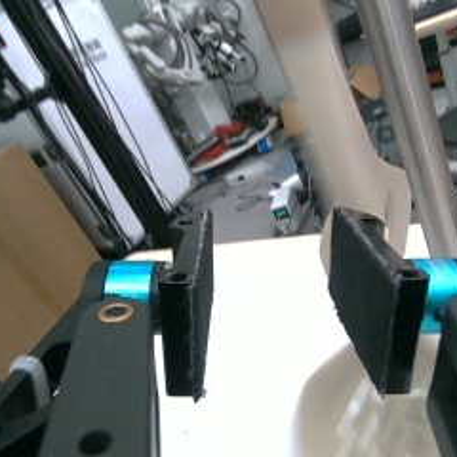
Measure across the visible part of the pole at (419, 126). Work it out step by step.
Physical size ≈ 1.8 cm
Edges: (395, 133), (437, 121)
Apparent size = √((437 − 395)² + (133 − 121)²) = 44 px
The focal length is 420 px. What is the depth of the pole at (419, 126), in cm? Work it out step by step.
Distance from the camera = focal length × physical size ÷ apparent size = 420 × 1.8 ÷ 44 = 17.2 cm
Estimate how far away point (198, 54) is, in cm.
291.8
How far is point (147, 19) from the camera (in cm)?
272.9
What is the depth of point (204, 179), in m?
2.93
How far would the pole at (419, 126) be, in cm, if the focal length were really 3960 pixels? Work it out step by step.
Distance from the camera = focal length × physical size ÷ apparent size = 3960 × 1.8 ÷ 44 = 162.0 cm
